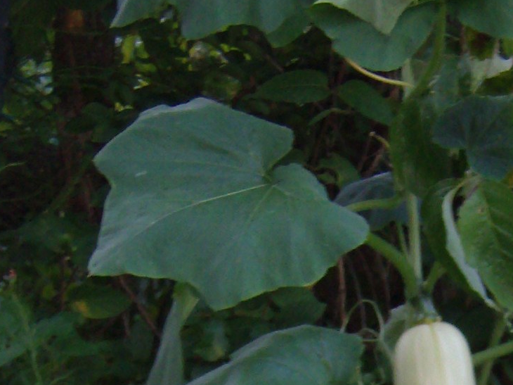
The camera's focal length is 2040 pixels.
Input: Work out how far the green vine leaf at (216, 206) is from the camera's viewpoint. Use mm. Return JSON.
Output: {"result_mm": 1893}
